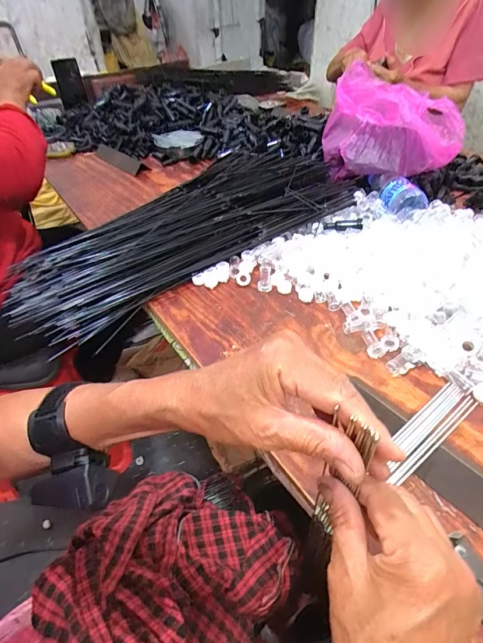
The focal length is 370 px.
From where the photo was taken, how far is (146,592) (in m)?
0.364

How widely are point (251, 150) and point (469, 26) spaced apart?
82.6cm

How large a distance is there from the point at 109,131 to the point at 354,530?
3.657ft

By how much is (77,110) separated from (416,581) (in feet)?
4.525

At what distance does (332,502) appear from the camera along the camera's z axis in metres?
0.250

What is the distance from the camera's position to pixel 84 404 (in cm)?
28.2

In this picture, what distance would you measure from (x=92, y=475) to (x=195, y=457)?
945mm

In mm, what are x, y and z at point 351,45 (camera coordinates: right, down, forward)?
(372, -933, 1241)

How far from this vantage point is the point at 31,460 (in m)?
0.304

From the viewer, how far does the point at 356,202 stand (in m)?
0.683

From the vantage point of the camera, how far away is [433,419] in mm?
371

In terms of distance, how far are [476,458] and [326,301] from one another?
10.40 inches

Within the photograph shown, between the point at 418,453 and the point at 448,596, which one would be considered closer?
the point at 448,596

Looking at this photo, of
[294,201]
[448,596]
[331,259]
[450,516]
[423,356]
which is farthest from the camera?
[294,201]

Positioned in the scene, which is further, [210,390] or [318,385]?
[210,390]

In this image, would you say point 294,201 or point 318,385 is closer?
point 318,385

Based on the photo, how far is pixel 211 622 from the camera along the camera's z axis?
16.22 inches

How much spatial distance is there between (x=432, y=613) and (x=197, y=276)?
19.07 inches

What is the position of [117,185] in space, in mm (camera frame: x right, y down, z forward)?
(-292, -321, 865)

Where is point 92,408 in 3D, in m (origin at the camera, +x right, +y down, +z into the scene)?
(-0.112, 0.065, 0.277)

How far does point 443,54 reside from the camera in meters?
1.133

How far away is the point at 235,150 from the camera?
3.035 feet

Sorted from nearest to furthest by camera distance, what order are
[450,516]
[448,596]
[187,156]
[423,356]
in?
1. [448,596]
2. [450,516]
3. [423,356]
4. [187,156]
